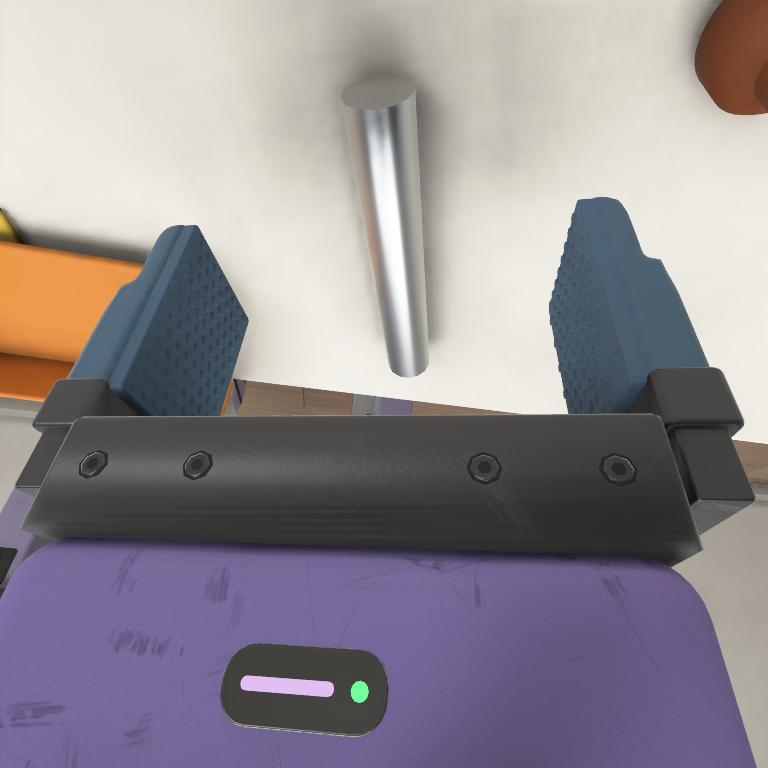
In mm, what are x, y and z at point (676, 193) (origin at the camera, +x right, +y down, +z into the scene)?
(96, -63, 148)

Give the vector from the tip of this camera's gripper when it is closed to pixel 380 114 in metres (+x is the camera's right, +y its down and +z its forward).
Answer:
(-0.001, -0.036, -0.013)

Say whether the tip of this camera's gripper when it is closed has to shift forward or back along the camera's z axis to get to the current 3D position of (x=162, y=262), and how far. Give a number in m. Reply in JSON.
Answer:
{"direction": "back", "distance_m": 0.018}

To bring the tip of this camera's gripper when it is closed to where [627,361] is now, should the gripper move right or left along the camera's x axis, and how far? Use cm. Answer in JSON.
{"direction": "right", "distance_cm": 4.2}

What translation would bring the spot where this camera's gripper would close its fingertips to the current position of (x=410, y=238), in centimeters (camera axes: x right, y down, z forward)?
(0.8, -1.6, 2.1)

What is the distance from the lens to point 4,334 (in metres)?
0.228

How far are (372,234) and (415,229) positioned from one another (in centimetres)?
1.4

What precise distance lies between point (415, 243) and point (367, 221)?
0.018 metres

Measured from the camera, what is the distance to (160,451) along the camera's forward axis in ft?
0.234

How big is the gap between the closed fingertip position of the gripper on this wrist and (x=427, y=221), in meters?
0.047

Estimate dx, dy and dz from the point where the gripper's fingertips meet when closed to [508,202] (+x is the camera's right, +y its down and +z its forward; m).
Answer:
(0.043, -0.030, 0.027)

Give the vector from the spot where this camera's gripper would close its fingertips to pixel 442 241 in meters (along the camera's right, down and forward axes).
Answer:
(0.022, -0.021, 0.043)

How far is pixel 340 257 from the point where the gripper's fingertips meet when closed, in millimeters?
58

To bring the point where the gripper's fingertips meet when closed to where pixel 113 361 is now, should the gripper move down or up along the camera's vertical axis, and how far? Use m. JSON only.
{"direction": "down", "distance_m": 0.028}

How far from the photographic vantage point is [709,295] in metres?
0.184

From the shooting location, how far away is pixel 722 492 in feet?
0.212

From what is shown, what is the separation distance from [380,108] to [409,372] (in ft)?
0.380

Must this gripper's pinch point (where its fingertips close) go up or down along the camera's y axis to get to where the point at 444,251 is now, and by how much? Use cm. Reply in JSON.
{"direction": "up", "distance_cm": 1.9}

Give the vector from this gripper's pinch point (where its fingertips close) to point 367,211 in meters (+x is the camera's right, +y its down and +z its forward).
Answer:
(-0.006, -0.022, 0.014)

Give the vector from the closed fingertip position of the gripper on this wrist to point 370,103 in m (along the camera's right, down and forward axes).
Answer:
(-0.004, -0.040, -0.012)
